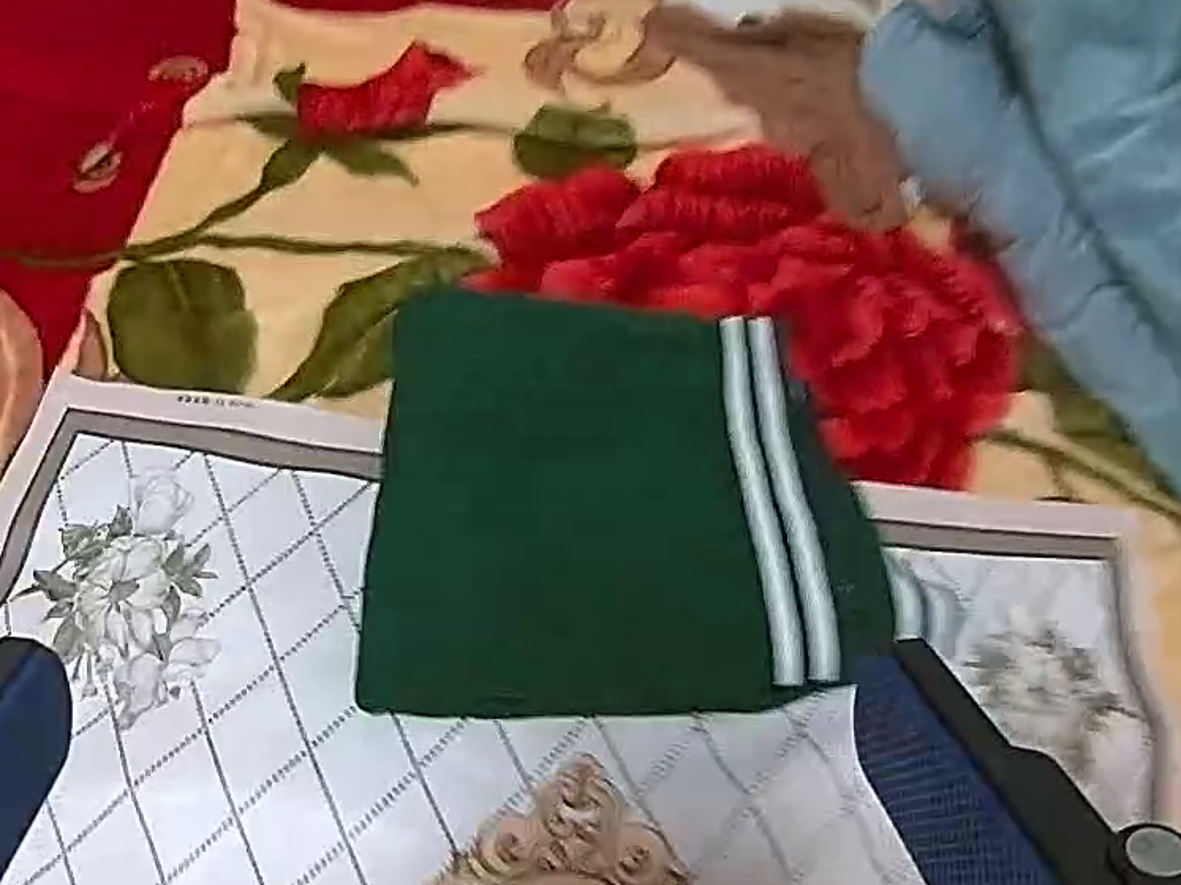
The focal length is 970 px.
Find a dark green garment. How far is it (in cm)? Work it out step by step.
Position in the image: (611, 500)
Edge pixels: (379, 497), (877, 538)
Size in pixels = √((877 − 379)² + (538 − 497)²) = 500 px
True size ≈ 30.3 cm
Distance = focal length × true size ÷ size in pixels = 970 × 30.3 ÷ 500 = 58.8 cm
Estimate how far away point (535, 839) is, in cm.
48.8
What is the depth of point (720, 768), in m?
0.512
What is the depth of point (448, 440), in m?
0.603
